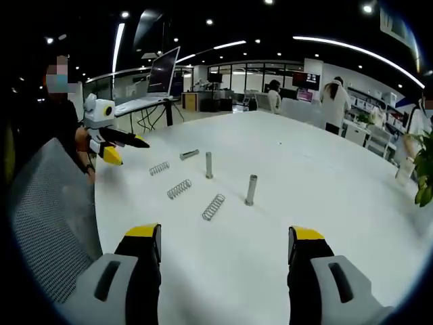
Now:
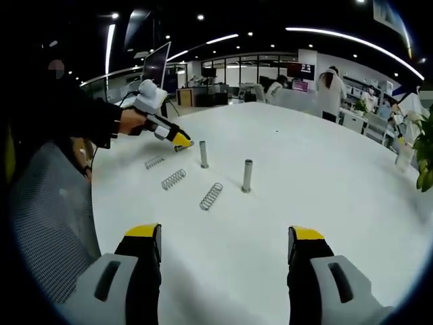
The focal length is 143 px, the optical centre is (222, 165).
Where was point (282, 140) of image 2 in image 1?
[285, 153]
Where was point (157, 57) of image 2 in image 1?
[166, 60]
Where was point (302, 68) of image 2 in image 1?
[308, 78]
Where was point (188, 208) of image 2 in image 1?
[192, 218]
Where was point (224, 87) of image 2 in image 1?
[229, 93]
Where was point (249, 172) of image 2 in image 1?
[253, 187]
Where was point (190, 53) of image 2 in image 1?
[197, 57]
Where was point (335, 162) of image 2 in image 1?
[336, 176]
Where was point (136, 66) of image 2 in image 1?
[143, 67]
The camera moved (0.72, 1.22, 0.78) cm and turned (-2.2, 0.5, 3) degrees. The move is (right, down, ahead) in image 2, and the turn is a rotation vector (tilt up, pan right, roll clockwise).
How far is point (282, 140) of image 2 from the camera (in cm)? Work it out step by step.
Same point in image 1: (285, 153)
Lens distortion: too large to triangulate
Depth: about 42.8 cm
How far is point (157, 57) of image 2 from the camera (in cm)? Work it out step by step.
Same point in image 1: (166, 60)
Lens distortion: too large to triangulate
Depth: about 48.8 cm
